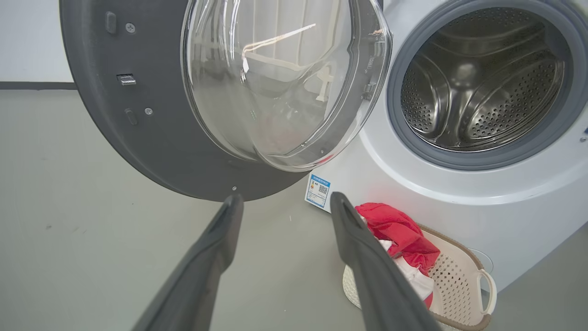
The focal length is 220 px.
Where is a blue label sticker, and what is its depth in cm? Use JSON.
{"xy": [317, 192], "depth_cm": 73.0}
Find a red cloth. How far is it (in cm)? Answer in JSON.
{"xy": [392, 226], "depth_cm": 55.3}
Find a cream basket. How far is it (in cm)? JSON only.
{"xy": [460, 313], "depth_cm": 51.3}
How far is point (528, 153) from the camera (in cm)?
43.1
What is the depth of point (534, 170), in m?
0.433
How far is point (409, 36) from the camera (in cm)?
44.6
